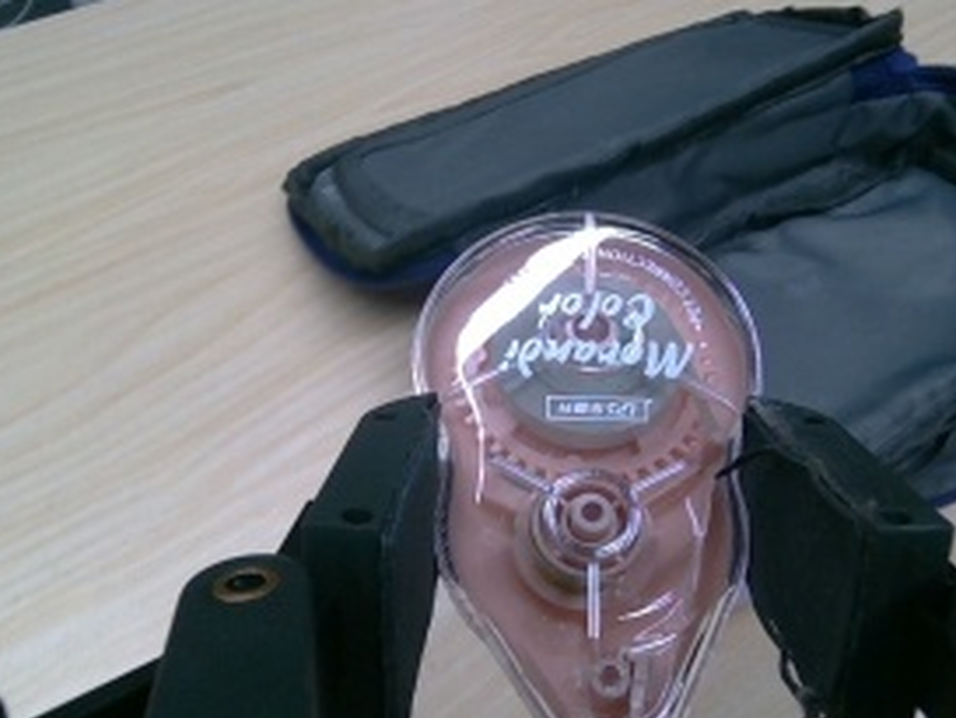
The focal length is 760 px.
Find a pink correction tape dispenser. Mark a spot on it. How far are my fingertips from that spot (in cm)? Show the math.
Where the fingertips would meet: pixel (598, 464), depth ≈ 11.2 cm
Pink correction tape dispenser: pixel (586, 359), depth ≈ 9.6 cm
Forward = object depth - fingertip depth = 9.6 - 11.2 = -1.6 cm
Right of the fingertips ≈ -0.3 cm
Down from the fingertips ≈ -1.4 cm
Straight-line distance = √(forward² + right² + down²) = √((-1.6)² + (-0.3)² + (-1.4)²) = 2.1 cm
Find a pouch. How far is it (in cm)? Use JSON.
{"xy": [943, 229], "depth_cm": 25.6}
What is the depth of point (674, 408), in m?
0.094
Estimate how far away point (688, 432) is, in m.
0.094
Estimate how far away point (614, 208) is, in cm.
24.1
